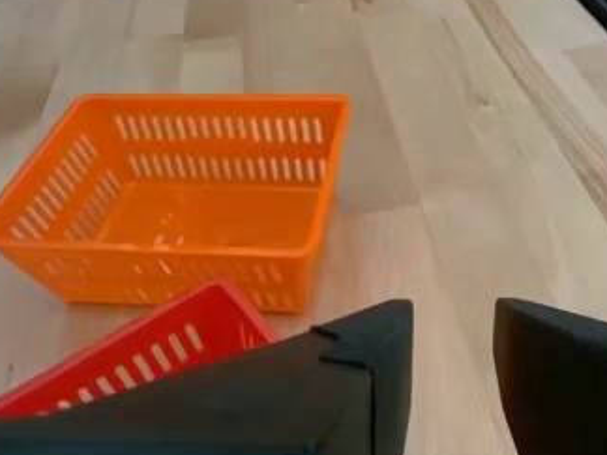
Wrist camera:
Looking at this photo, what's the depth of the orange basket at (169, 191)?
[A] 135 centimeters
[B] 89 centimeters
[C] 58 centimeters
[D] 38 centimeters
[D] 38 centimeters
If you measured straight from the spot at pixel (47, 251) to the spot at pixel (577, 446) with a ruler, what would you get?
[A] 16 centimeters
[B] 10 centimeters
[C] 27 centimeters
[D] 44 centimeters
[C] 27 centimeters
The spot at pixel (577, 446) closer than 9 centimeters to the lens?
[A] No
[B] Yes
[B] Yes
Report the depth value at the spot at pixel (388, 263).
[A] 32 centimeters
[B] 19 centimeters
[A] 32 centimeters
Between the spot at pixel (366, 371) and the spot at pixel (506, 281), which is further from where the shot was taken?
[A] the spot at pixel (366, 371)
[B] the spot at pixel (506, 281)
[B] the spot at pixel (506, 281)
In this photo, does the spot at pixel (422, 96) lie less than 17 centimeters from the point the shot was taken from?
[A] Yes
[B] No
[B] No
